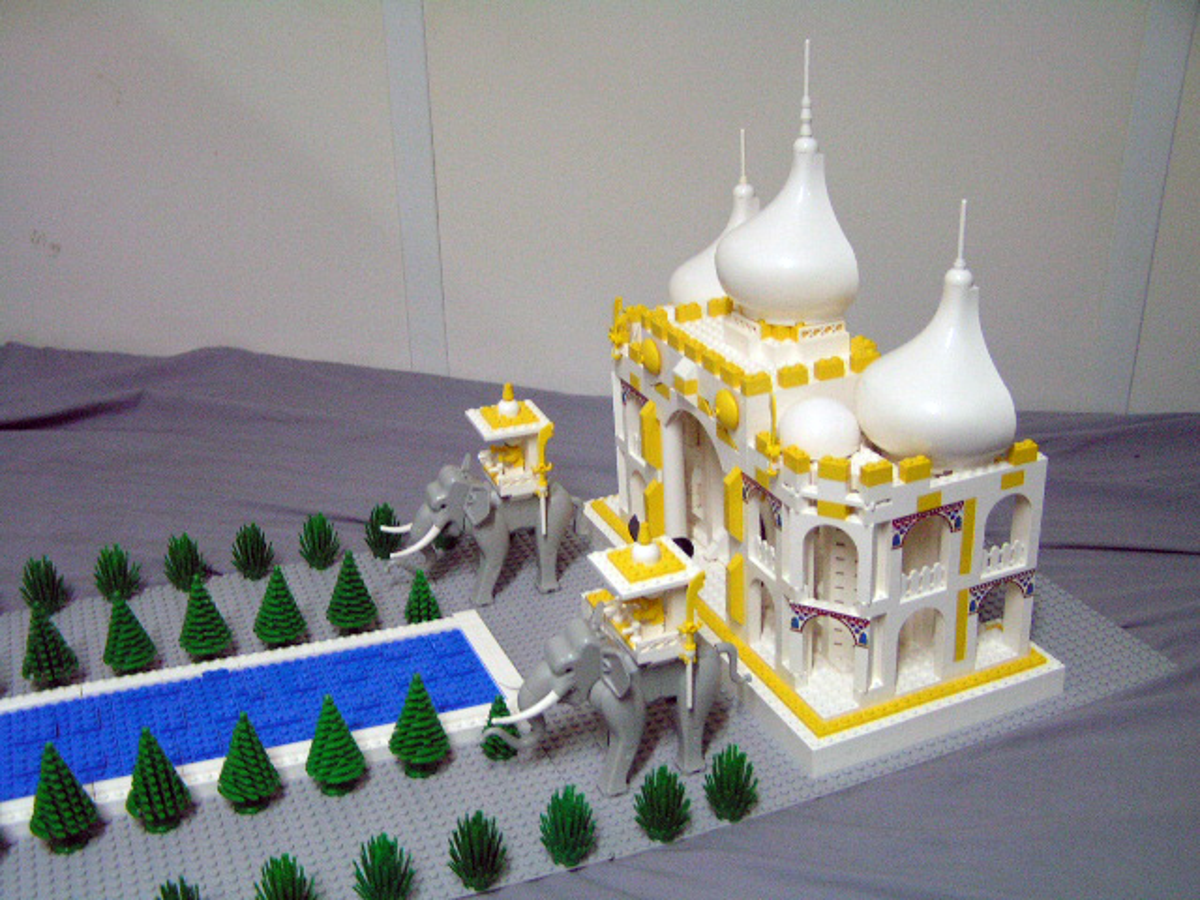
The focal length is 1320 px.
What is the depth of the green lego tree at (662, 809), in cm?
71.5
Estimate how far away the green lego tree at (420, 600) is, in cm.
91.3
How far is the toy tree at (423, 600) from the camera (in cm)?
91.3
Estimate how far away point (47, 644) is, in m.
0.805
